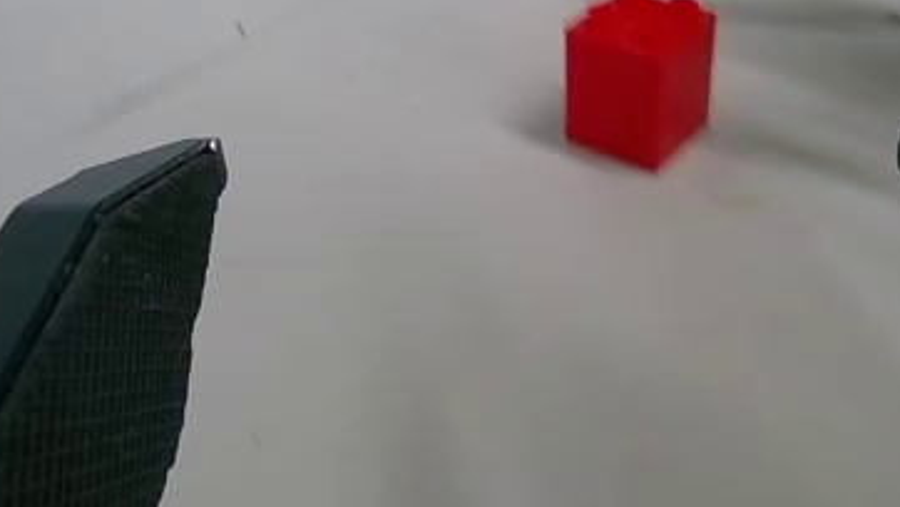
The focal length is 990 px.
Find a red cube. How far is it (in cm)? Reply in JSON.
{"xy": [642, 73], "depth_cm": 24.6}
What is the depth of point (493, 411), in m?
0.191
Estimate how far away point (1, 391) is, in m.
0.060
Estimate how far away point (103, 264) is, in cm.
7.3
